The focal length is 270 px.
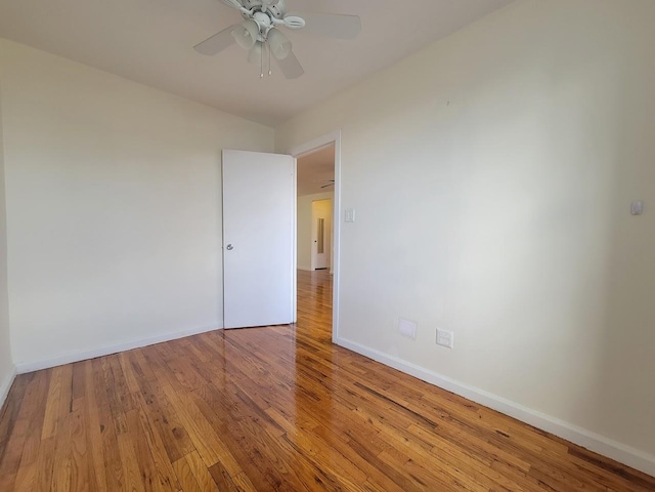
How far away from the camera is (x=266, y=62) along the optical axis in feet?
7.09

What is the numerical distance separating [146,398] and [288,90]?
2.75 meters

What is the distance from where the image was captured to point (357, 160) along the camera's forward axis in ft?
8.36

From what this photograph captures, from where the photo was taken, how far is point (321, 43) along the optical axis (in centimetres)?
194

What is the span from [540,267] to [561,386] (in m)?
0.66

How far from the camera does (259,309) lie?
10.7 feet

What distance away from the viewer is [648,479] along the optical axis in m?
1.26

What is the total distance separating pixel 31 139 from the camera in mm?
2123

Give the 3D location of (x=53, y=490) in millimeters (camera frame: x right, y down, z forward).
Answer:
(-1171, 1044, 1172)

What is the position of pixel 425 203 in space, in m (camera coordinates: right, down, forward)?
(0.73, -0.32, 2.06)

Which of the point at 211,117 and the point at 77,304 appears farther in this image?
the point at 211,117

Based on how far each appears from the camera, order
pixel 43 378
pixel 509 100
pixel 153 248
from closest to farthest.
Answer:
pixel 509 100
pixel 43 378
pixel 153 248

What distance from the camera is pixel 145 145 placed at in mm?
2650

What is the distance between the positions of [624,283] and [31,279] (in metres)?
3.86

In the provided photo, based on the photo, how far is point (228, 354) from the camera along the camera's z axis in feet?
8.24

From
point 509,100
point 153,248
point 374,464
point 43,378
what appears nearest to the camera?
point 374,464

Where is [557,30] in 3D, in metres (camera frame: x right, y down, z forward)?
(1.24, -1.16, 1.48)

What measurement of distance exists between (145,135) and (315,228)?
577 centimetres

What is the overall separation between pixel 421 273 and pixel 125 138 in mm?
2885

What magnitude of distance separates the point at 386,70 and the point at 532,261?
6.03ft

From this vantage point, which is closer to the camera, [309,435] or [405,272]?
[309,435]

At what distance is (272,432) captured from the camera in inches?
59.8

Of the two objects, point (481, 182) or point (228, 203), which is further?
point (228, 203)
